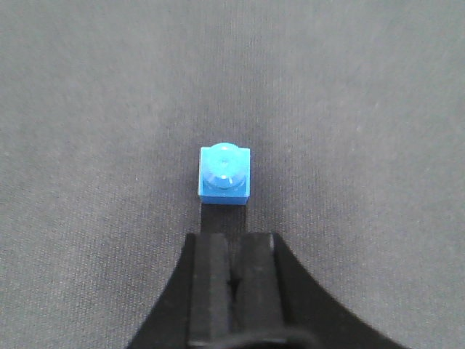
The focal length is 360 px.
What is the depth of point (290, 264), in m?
0.092
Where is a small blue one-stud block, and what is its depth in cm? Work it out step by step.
Location: (225, 163)
Edges: (199, 173), (249, 173)
Apparent span = 249 - 199 = 50 px
True span ≈ 3.1 cm
Distance from the camera = focal length × true span / apparent span = 360 × 3.1 / 50 = 22.3 cm
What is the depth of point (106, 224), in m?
0.255
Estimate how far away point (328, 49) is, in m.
0.308
